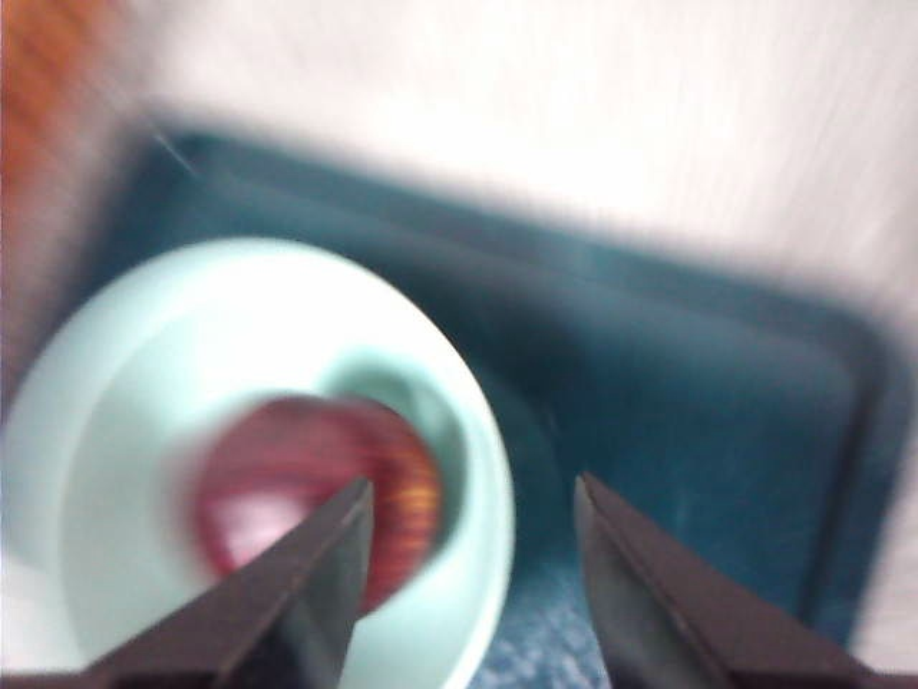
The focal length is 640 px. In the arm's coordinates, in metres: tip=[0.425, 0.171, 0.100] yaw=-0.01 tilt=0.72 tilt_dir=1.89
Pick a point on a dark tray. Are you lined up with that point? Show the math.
Dark tray: at (740, 408)
Spot straight below the gripper: (492, 502)
Offset right in the picture ~ 0.058 m
Offset up in the picture ~ 0.029 m
Picture right, in the arm's axes = (cos(yaw), sin(yaw)) = (cos(-0.01), sin(-0.01)) = (1.000, -0.010)
Picture up, in the arm's axes = (-sin(yaw), cos(yaw)) = (0.010, 1.000)
Move = offset right * picture right + offset up * picture up = 0.058 * (1.000, -0.010) + 0.029 * (0.010, 1.000) = (0.058, 0.028) m
New position = tip + move = (0.425, 0.171) + (0.058, 0.028) = (0.483, 0.199) m
Length of the move = sqrt(0.058**2 + 0.028**2) = 0.064 m
Lined up (within 0.02 m)? 0.064 >= 0.02, so no
